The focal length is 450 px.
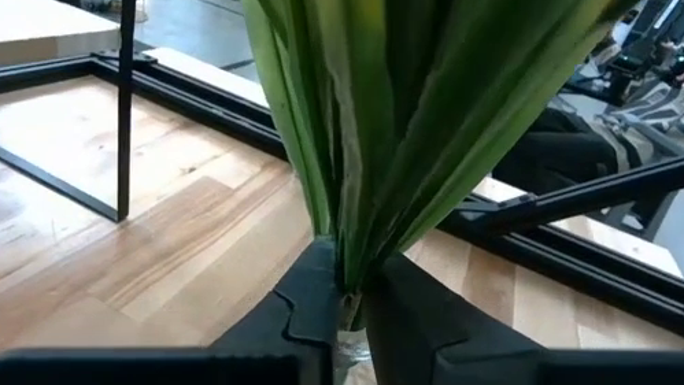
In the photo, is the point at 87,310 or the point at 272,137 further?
the point at 272,137

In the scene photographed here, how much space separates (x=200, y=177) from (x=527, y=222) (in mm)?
303

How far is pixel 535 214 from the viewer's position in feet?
1.339

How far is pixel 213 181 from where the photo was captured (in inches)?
16.22

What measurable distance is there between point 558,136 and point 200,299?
5.171 ft

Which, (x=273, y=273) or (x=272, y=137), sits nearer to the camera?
(x=273, y=273)

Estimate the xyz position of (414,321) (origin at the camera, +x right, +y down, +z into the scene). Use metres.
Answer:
(0.011, 0.020, 0.069)

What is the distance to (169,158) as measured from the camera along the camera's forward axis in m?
0.424

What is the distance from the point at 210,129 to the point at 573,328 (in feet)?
1.329

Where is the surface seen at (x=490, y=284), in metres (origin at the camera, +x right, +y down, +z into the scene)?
(0.127, 0.079, 0.394)

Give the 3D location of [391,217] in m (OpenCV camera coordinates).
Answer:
(0.009, 0.005, 0.085)

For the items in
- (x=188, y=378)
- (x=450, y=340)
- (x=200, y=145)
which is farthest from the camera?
(x=200, y=145)

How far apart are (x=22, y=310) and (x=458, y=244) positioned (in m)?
0.352

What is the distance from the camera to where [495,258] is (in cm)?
43.1

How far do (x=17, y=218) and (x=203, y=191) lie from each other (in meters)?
0.143

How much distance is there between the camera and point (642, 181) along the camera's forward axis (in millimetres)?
367

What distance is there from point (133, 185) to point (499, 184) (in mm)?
416

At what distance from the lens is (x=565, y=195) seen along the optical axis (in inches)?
15.67

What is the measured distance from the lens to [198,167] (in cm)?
42.4

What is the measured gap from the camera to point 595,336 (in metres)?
0.374

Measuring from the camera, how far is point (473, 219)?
1.420 ft

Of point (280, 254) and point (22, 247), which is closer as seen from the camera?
point (22, 247)

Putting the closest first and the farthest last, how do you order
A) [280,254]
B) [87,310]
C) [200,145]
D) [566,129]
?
[87,310], [280,254], [200,145], [566,129]
